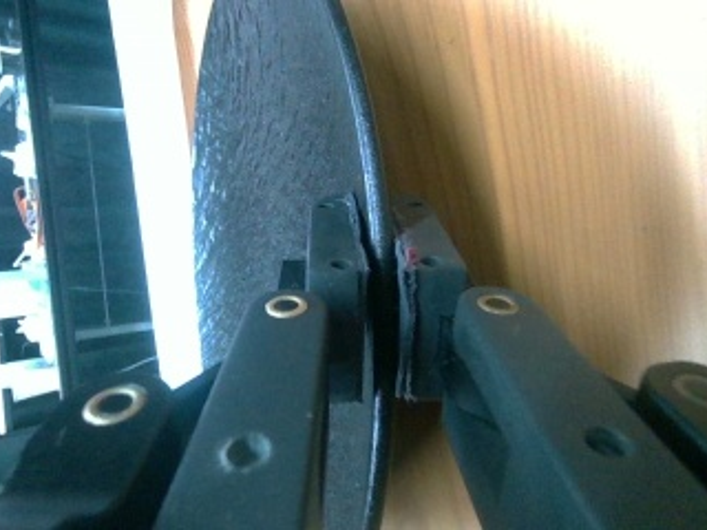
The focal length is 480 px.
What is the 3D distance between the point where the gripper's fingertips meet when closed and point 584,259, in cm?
5.2

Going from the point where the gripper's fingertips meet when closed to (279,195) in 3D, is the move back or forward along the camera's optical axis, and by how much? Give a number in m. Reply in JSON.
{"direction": "forward", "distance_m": 0.075}

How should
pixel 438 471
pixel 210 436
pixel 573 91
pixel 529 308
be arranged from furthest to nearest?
pixel 438 471 → pixel 573 91 → pixel 529 308 → pixel 210 436

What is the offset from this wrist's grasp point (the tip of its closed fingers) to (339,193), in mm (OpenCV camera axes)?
(-6, -15, 24)

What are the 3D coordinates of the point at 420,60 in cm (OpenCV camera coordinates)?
(2.1, -6.3, 14.9)

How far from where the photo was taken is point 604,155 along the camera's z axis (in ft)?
0.35

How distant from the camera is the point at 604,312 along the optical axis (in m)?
0.11

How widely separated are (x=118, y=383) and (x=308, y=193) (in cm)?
10.5

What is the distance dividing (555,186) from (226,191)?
0.16 m

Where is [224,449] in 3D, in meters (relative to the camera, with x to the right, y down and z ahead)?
(-0.014, 0.021, 0.053)

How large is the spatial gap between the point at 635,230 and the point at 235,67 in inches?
6.74

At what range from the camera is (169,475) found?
5.9cm

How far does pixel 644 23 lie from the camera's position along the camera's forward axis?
0.317 ft

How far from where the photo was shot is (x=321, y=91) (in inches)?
5.46

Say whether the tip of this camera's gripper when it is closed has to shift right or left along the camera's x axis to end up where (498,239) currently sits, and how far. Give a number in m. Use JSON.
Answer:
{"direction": "right", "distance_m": 0.037}

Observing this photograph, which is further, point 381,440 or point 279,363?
point 381,440

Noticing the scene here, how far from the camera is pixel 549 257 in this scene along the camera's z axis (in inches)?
4.67

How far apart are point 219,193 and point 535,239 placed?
0.17 m

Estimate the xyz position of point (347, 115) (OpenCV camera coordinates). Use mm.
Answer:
(-1, -38, 121)

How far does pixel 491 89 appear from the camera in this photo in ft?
0.42

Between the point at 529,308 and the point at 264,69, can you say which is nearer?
the point at 529,308

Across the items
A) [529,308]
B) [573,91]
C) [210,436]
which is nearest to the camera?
[210,436]

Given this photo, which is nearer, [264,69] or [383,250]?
[383,250]

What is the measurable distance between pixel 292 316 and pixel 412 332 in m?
0.02

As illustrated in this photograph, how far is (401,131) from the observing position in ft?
0.52

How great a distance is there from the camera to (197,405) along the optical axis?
71mm

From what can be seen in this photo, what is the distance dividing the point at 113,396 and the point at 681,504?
66 millimetres
